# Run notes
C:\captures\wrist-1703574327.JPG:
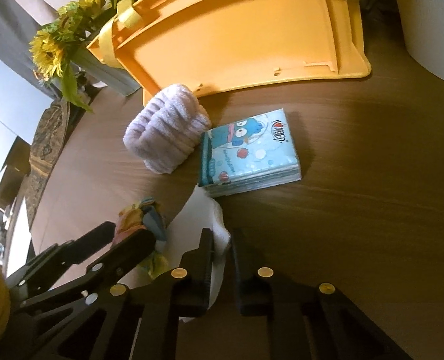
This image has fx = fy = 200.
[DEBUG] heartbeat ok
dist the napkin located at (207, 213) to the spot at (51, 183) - 53.7 centimetres
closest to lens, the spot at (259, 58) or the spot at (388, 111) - the spot at (388, 111)
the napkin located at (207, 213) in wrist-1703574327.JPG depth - 13.7 centimetres
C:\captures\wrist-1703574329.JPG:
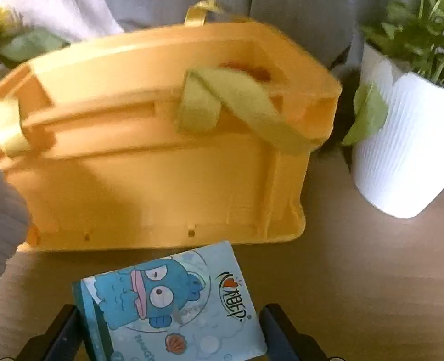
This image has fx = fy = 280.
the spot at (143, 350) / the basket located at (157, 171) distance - 12.3 centimetres
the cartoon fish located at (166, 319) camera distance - 9.1 centimetres
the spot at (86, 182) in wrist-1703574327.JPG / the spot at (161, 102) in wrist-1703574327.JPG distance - 21.3 centimetres
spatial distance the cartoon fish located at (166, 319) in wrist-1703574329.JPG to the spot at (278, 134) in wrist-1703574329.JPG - 10.6 centimetres
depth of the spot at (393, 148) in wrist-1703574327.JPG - 10.9 centimetres
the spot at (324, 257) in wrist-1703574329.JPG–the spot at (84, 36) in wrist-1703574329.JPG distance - 38.0 centimetres
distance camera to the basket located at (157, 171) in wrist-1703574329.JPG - 18.6 centimetres
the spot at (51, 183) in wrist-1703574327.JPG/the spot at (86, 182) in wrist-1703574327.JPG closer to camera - the spot at (86, 182) in wrist-1703574327.JPG
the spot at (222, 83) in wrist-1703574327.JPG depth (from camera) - 20.2 centimetres
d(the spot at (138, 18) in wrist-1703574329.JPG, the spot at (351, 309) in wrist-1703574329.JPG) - 42.8 centimetres
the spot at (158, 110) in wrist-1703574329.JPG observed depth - 14.5 centimetres
